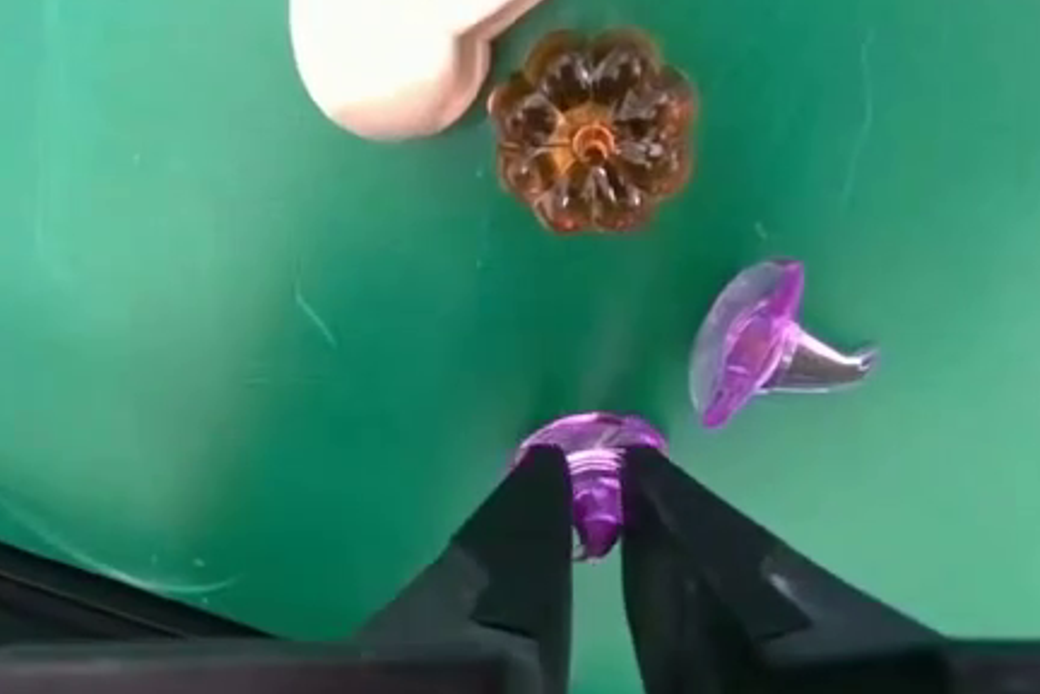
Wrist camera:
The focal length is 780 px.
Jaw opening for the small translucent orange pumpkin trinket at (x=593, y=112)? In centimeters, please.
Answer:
2.2 centimeters
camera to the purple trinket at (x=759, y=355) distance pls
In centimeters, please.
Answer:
10.2 centimeters
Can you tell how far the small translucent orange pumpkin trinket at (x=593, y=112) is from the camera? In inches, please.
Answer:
3.4 inches
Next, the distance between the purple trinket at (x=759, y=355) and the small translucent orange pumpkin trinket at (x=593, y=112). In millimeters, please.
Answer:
39 millimeters
